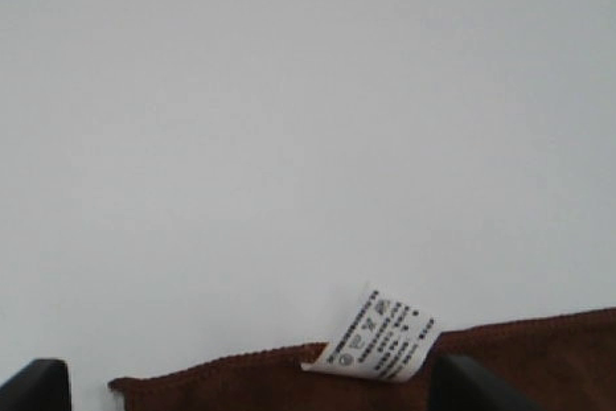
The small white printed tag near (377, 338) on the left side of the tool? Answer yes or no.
No.
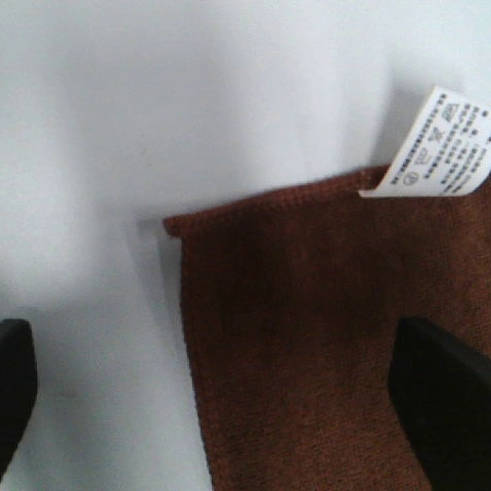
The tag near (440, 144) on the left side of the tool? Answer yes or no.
No.
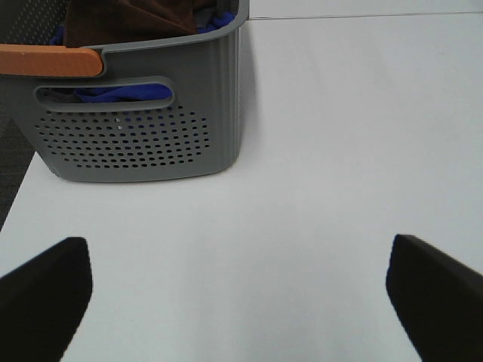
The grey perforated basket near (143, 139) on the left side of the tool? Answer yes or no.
Yes.
